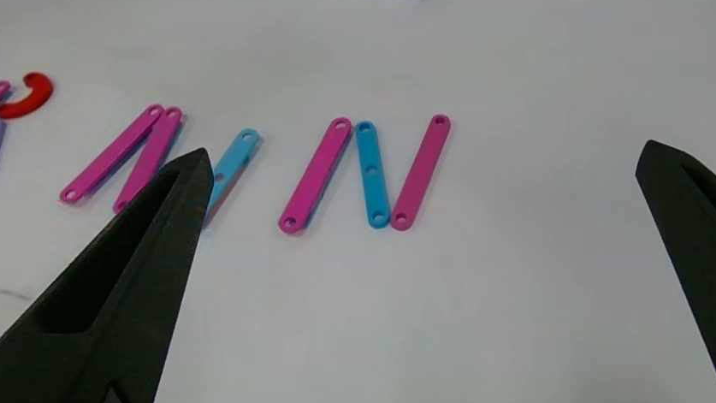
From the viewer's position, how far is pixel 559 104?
1.649 feet

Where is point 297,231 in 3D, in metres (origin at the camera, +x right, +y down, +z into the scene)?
(-0.048, 0.024, 0.446)

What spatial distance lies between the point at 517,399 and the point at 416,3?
44.7 centimetres

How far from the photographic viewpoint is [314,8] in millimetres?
642

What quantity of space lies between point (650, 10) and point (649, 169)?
1.808 ft

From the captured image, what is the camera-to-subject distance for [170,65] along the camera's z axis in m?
0.610

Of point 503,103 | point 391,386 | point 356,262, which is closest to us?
point 391,386

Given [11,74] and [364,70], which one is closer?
[364,70]

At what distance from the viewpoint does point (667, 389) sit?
340 mm

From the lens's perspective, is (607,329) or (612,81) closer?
(607,329)

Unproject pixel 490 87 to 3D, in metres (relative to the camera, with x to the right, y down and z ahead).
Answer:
(0.128, -0.110, 0.528)

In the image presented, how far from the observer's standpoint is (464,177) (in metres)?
0.464

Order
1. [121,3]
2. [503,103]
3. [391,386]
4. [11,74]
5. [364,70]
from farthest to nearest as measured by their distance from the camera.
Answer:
[121,3] > [11,74] > [364,70] > [503,103] > [391,386]

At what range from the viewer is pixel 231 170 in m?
0.489

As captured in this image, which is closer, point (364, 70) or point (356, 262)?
point (356, 262)

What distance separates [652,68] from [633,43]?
0.039 meters

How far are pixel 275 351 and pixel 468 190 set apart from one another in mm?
197

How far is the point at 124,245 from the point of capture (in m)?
0.099

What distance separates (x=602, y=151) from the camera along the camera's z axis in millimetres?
462

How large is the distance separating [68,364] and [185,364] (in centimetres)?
34.0

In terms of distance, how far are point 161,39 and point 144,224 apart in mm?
600

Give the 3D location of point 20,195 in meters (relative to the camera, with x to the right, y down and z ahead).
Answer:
(-0.306, -0.006, 0.518)

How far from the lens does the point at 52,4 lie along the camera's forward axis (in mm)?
718
